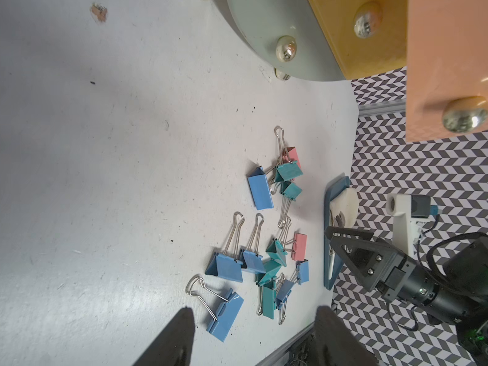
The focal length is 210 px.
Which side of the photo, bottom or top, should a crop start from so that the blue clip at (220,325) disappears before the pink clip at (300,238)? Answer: bottom
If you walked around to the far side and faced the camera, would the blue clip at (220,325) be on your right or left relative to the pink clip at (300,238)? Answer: right
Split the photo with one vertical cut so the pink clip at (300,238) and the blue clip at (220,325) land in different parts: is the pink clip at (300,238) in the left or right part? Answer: right
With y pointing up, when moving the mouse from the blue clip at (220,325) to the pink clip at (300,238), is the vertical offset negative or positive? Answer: positive
